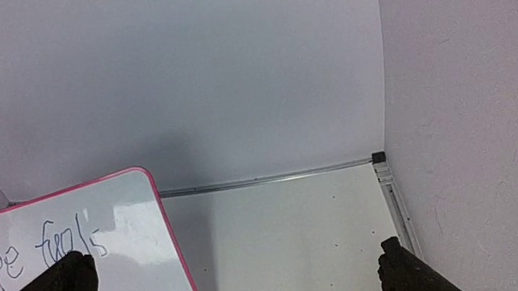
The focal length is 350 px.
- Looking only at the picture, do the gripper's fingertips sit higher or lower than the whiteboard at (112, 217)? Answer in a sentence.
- The gripper's fingertips are lower in the picture.
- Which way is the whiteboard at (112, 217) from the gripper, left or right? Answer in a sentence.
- I'd say left.
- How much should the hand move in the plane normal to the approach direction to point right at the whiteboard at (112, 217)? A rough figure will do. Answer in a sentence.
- It's 0.18 meters to the left and 0.28 meters down in the gripper's frame.
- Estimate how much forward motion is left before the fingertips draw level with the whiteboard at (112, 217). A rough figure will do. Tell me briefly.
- The whiteboard at (112, 217): 0.28 meters.
